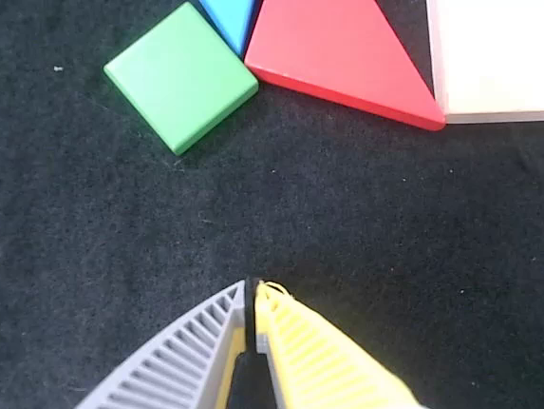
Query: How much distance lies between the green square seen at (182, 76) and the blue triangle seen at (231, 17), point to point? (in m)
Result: 0.024 metres.
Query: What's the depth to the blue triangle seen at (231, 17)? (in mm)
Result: 134 millimetres.
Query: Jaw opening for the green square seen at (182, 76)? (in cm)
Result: 3.4 centimetres.
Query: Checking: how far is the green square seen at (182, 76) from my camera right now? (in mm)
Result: 131 millimetres.
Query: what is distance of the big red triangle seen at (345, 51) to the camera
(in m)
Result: 0.134 metres.
